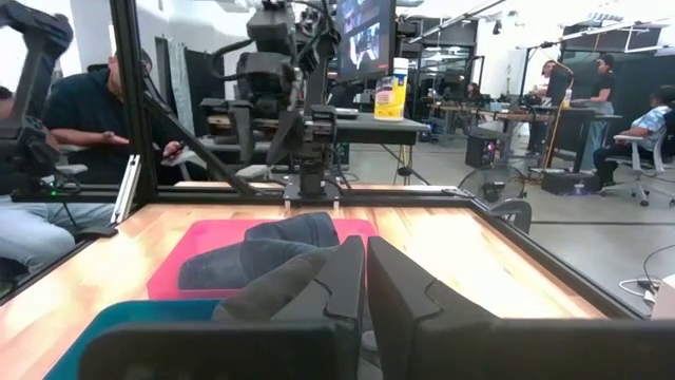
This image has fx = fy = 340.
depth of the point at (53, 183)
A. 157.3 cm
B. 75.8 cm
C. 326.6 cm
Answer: B
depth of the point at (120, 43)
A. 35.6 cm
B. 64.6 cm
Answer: B
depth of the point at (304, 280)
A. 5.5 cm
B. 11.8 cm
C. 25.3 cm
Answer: C
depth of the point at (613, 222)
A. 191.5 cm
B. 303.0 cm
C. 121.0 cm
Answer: B
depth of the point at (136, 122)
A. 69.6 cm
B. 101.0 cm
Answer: A
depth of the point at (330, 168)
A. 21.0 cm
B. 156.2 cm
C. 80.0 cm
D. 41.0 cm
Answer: C
